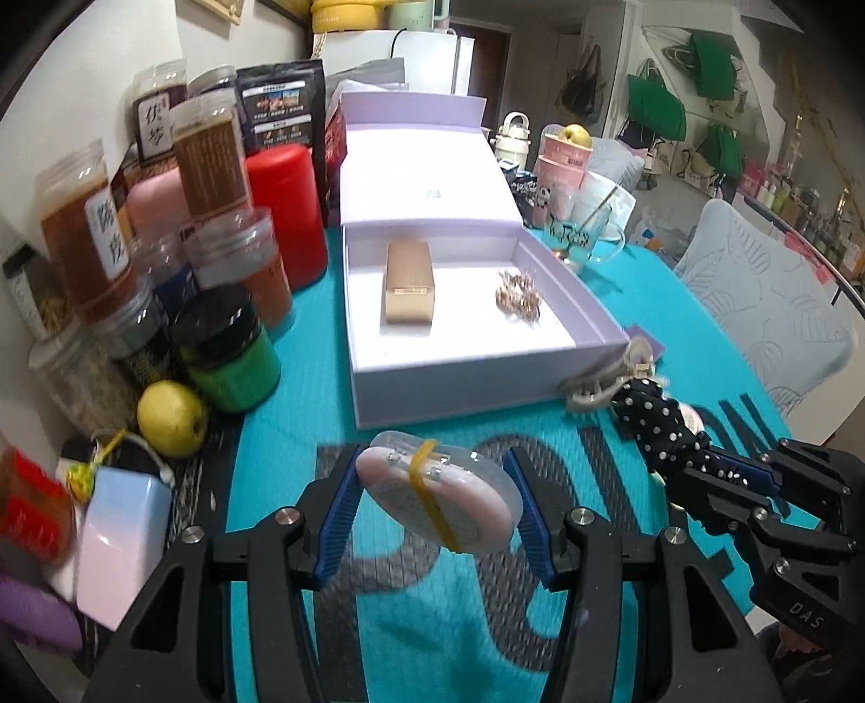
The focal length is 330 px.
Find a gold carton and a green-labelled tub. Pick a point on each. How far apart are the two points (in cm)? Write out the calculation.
Gold carton: at (408, 282), depth ≈ 29.1 cm
Green-labelled tub: at (233, 363), depth ≈ 19.8 cm
Gap across the image ≈ 13.7 cm
Depth gap = 29.1 - 19.8 = 9.3 cm
Straight-line distance = √(gap across the image² + depth gap²) = √(13.7² + 9.3²) = 16.6 cm
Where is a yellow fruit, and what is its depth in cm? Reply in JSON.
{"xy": [171, 417], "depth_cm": 17.1}
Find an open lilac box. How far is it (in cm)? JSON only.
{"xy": [460, 390], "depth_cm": 22.6}
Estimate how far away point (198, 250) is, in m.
0.205
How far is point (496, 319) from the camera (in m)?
0.327
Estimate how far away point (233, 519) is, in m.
0.171
